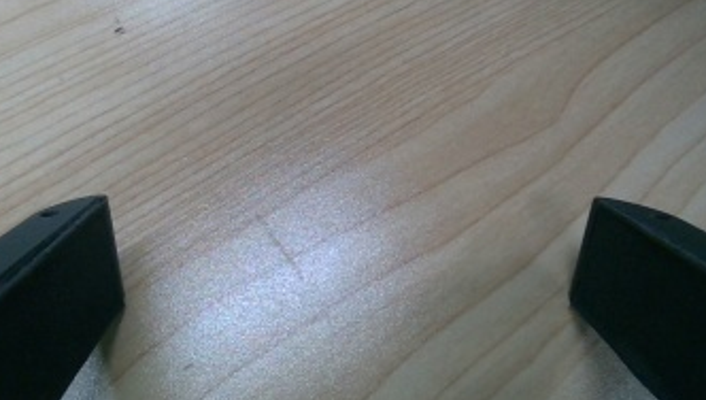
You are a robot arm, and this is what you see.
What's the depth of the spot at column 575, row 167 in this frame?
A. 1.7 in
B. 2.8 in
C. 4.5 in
C
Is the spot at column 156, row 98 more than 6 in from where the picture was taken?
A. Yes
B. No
B
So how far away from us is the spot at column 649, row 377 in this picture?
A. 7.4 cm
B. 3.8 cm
A
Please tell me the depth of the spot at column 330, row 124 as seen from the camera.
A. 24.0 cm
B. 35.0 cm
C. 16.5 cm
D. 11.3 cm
D
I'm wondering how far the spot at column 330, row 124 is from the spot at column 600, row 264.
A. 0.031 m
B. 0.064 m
B
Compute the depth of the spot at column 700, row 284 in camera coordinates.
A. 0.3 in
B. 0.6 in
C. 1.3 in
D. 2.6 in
D
